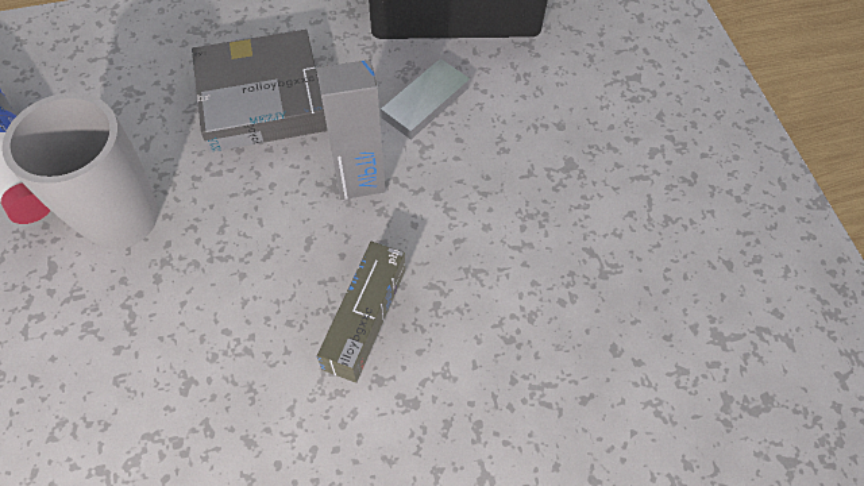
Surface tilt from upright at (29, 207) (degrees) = 0
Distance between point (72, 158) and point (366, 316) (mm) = 241
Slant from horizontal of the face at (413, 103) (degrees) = 0
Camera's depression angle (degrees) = 62
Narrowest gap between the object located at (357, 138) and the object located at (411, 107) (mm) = 37
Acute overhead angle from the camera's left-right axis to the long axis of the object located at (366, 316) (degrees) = 70
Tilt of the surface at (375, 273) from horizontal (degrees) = 0
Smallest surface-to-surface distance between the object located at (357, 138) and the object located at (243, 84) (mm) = 43
